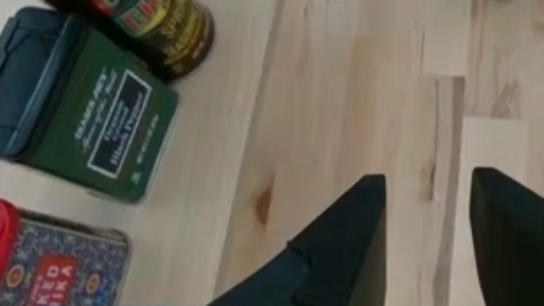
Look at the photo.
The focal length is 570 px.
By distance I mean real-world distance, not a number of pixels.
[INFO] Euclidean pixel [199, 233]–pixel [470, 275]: 19.3 centimetres
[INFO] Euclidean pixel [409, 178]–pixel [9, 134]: 26.0 centimetres
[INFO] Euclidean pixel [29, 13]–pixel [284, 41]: 25.1 centimetres
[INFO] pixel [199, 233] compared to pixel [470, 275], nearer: pixel [199, 233]
